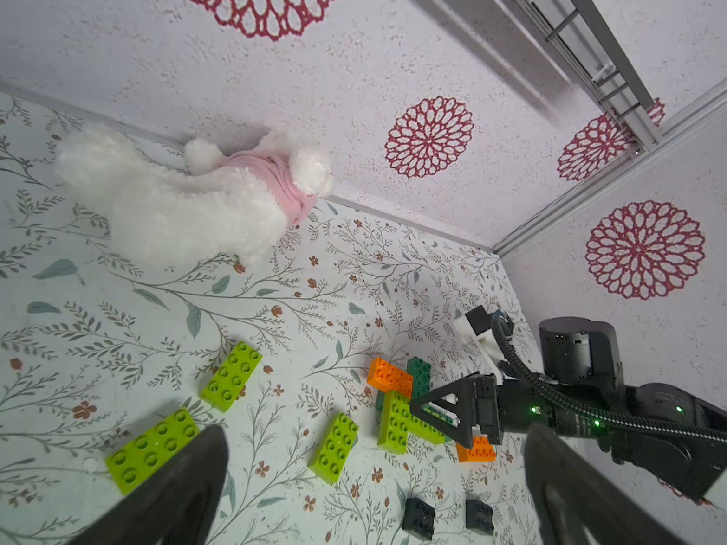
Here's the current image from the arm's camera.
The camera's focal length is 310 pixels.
Please find the distance between the orange brick seen at (388, 377) and the gripper's fingertips. (Unit: cm)
35.4 cm
Please find the distance between the oblong lime green studded brick seen at (338, 441) and the gripper's fingertips. (Unit: cm)
31.4 cm
